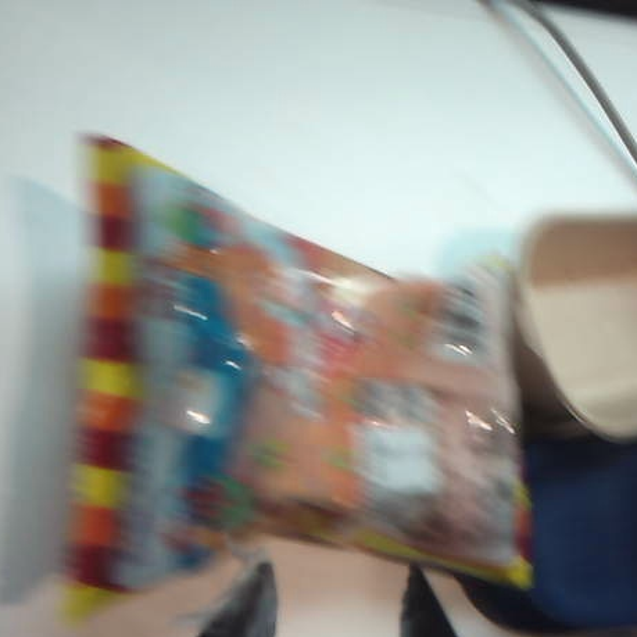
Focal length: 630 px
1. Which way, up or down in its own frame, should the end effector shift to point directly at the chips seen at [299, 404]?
down
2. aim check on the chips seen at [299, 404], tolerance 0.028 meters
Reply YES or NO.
NO
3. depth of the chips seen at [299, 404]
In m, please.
0.193 meters
